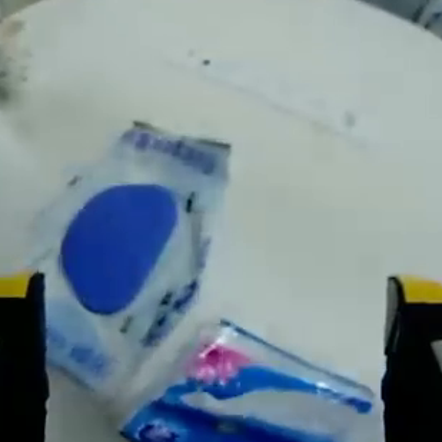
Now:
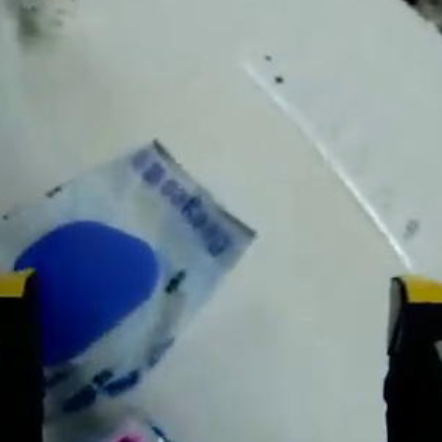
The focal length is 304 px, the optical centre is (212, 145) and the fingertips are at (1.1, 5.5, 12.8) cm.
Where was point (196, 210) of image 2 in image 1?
[183, 149]
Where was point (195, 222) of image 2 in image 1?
[186, 157]
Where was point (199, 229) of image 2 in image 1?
[191, 160]
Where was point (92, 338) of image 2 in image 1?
[147, 272]
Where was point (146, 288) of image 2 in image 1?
[171, 216]
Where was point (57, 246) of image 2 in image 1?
[92, 214]
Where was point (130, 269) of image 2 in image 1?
[154, 208]
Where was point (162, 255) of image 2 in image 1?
[173, 188]
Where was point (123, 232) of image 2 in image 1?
[138, 185]
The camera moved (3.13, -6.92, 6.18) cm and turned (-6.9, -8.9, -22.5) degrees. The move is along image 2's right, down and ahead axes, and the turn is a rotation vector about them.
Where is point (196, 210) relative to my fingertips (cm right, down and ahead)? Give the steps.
Match in image 1: (183, 149)
Lens distortion: small
With the camera's turn undone = (183, 149) rotated by (6.9, 8.9, 22.5) degrees = (237, 111)
Parallax in y = 111 - 210 = -99 px
Pixels from centre = 111 - 145 = -34 px
Depth = (focal length · move down - pixels from centre · move ahead) / parallax = (304 · (-6.92) - (-34) · 6.18) / (-99) = (-2103.68 - (-210.12)) / (-99) = -1893.56 / (-99) = 19.1 cm
Right of the camera = (x - centre x) · depth / focal length = (196 - 212) · 19.1 / 304 = -1.0 cm
Down from the camera = (y - centre y) · depth / focal length = (210 - 145) · 19.1 / 304 = 4.1 cm
From the fingertips = (right, down, depth) - fingertips = (-1.0, 4.1, 19.1) - (1.1, 5.5, 12.8) = (-2.1, -1.4, 6.3) cm
Between the fingers? no
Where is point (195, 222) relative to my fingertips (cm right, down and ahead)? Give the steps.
Match in image 1: (186, 157)
Lens distortion: small
With the camera's turn undone = (186, 157) rotated by (6.9, 8.9, 22.5) degrees = (237, 119)
Parallax in y = 119 - 222 = -103 px
Pixels from centre = 119 - 145 = -26 px
Depth = (focal length · move down - pixels from centre · move ahead) / parallax = (304 · (-6.92) - (-26) · 6.18) / (-103) = (-2103.68 - (-160.68)) / (-103) = -1943 / (-103) = 18.9 cm
Right of the camera = (x - centre x) · depth / focal length = (195 - 212) · 18.9 / 304 = -1.1 cm
Down from the camera = (y - centre y) · depth / focal length = (222 - 145) · 18.9 / 304 = 4.8 cm
From the fingertips = (right, down, depth) - fingertips = (-1.1, 4.8, 18.9) - (1.1, 5.5, 12.8) = (-2.2, -0.7, 6.1) cm
Between the fingers? no
